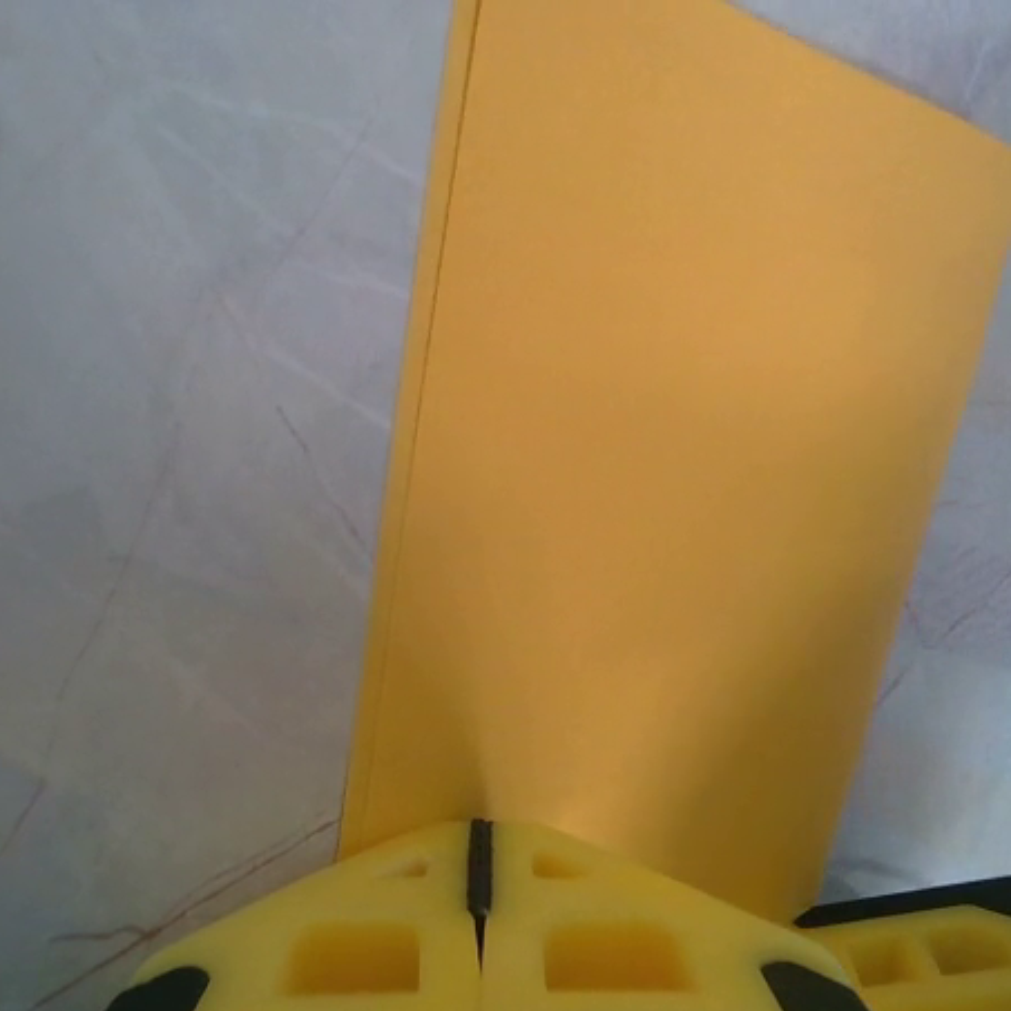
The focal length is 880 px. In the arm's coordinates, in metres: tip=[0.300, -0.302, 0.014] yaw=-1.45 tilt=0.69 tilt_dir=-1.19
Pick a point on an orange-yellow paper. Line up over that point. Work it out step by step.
Orange-yellow paper: at (715, 255)
Going straight down, the gripper lands at: (469, 862)
Error right in the picture ≈ 0.031 m
Error up in the picture ≈ 0.063 m
Picture right, in the arm's axes = (cos(yaw), sin(yaw)) = (cos(-1.45), sin(-1.45)) = (0.121, -0.993)
Picture up, in the arm's axes = (-sin(yaw), cos(yaw)) = (0.993, 0.121)
Move = error right * picture right + error up * picture up = 0.031 * (0.121, -0.993) + 0.063 * (0.993, 0.121) = (0.066, -0.023) m
New position = tip + move = (0.300, -0.302) + (0.066, -0.023) = (0.366, -0.325) m
Length of the move = sqrt(0.066^2 + (-0.023)^2) = 0.070 m
Lined up to begin with (within 0.02 m)? 0.070 >= 0.02, so no
